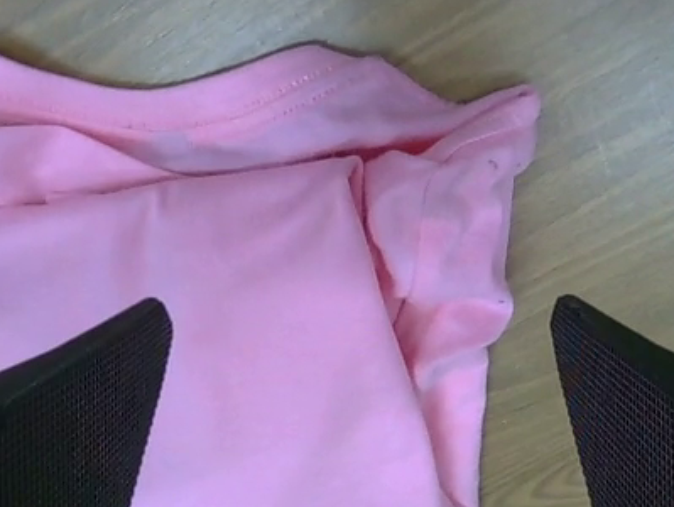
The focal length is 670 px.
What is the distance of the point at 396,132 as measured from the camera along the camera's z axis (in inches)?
8.23

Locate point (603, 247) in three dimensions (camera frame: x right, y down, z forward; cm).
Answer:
(9.9, -0.2, 23.9)

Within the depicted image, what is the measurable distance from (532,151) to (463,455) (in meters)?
0.136

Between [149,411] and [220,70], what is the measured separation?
13.5cm

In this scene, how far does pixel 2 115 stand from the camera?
0.796ft

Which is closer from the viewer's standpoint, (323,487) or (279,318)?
(279,318)

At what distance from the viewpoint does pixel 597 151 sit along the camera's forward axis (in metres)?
0.225

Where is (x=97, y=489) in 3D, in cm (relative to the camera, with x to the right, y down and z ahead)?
(-4.1, 4.0, 11.7)

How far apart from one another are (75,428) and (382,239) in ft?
0.401

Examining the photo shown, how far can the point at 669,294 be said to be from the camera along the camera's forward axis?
243mm

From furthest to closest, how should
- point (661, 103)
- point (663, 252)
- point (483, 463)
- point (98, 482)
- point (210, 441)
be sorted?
1. point (483, 463)
2. point (210, 441)
3. point (663, 252)
4. point (661, 103)
5. point (98, 482)

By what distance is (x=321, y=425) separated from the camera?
25.0 centimetres

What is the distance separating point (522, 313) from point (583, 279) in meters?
0.027

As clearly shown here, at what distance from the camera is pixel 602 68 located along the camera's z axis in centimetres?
21.3

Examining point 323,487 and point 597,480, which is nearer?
point 597,480

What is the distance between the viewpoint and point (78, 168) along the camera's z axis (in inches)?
9.76

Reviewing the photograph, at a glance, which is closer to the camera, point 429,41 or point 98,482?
point 98,482

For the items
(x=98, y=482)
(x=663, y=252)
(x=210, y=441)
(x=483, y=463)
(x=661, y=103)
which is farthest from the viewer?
(x=483, y=463)

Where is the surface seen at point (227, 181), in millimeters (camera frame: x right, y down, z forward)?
(-37, -24, 225)

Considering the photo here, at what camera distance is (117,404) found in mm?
125

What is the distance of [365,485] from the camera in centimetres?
26.8

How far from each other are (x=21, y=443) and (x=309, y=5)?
0.558 ft
